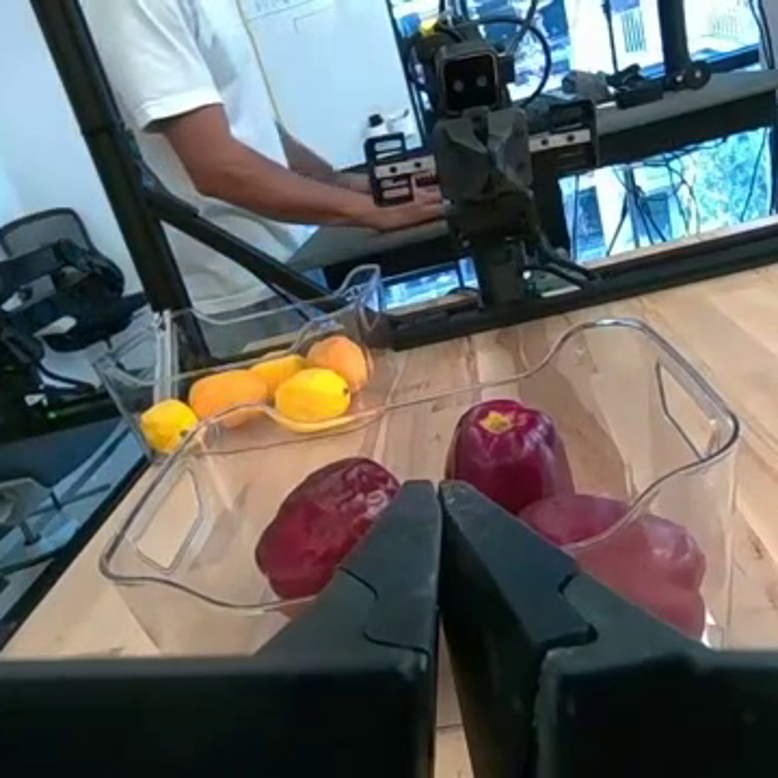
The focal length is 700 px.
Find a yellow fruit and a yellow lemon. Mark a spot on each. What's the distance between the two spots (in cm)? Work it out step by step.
Yellow fruit: pixel (167, 420), depth ≈ 63.5 cm
Yellow lemon: pixel (312, 396), depth ≈ 61.2 cm
Gap in the image plane ≈ 13.5 cm
Depth gap = 63.5 - 61.2 = 2.3 cm
Straight-line distance = sqrt(gap in the image plane^2 + depth gap^2) = sqrt(13.5^2 + 2.3^2) = 13.7 cm
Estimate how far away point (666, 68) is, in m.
1.300
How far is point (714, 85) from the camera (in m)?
1.053
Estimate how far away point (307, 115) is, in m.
3.178
